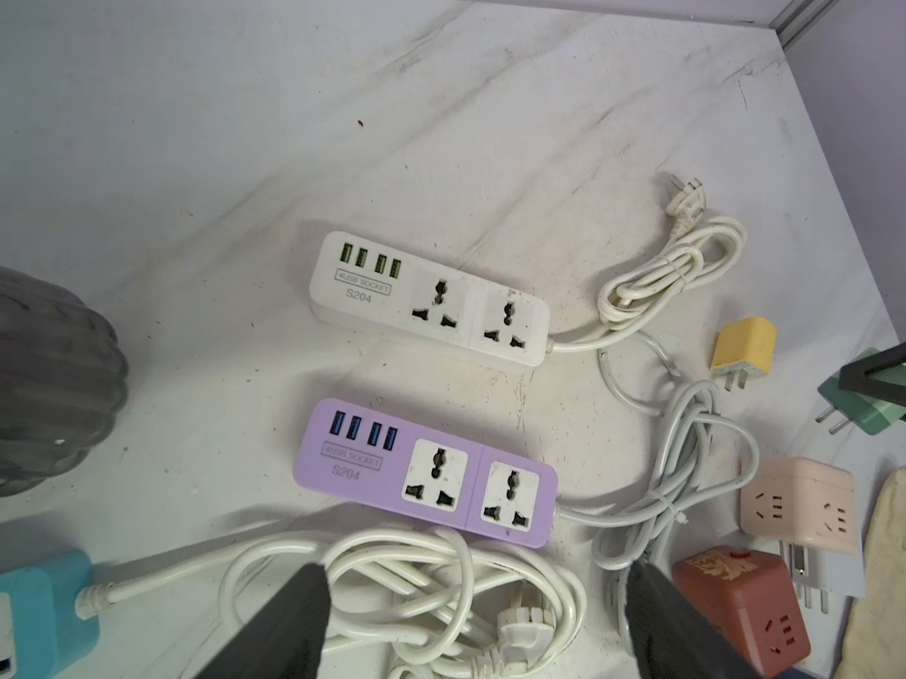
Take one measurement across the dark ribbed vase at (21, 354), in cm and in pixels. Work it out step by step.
True span ≈ 9.7 cm
Edge pixels: (21, 273), (21, 491)
Apparent span = 491 - 273 = 218 px
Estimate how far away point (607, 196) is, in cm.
37.1
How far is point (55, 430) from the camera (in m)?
0.181
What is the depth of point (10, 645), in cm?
17.3
